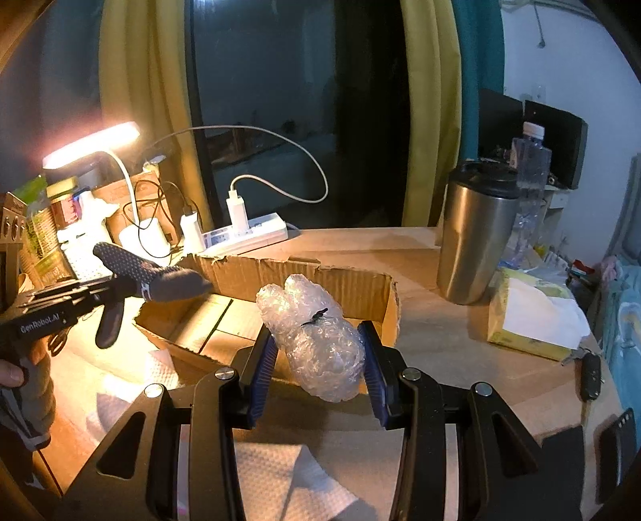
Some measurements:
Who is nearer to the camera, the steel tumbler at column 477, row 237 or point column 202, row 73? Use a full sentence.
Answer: Comparing how far the steel tumbler at column 477, row 237 and point column 202, row 73 are from the camera, the nearer is the steel tumbler at column 477, row 237.
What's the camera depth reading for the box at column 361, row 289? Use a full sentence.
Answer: The estimated depth of the box at column 361, row 289 from the camera is 25.1 cm.
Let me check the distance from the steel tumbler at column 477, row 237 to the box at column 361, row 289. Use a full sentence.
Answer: The steel tumbler at column 477, row 237 and the box at column 361, row 289 sit about 13.8 cm from each other.
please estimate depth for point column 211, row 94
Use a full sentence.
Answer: The distance from the camera to point column 211, row 94 is 54.8 cm.
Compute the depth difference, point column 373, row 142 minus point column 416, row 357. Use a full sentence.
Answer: The depth of point column 373, row 142 minus the depth of point column 416, row 357 comes out to 56.5 cm.
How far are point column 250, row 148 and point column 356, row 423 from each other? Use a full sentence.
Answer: From point column 250, row 148 to point column 356, row 423 it is 72.1 cm.
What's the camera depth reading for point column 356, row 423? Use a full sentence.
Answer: Measured from the camera, point column 356, row 423 is 18.1 cm away.
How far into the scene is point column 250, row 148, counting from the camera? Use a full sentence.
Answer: From the viewpoint of this photo, point column 250, row 148 is 66.5 cm away.
